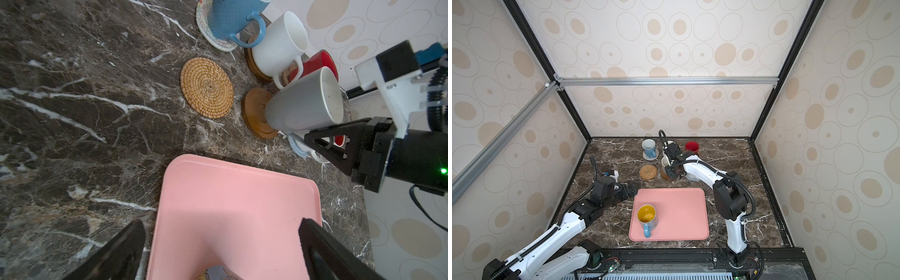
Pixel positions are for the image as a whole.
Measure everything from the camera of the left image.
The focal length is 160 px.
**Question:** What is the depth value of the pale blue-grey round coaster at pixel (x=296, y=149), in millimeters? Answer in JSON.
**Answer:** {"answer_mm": 392}

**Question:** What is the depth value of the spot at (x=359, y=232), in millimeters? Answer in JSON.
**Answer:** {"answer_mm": 505}

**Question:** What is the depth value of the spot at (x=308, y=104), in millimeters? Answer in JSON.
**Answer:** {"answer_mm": 221}

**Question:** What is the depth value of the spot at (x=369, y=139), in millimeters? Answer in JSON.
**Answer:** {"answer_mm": 188}

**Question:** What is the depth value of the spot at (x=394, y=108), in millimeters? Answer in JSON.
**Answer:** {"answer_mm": 171}

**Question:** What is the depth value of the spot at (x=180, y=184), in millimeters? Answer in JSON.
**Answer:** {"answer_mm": 222}

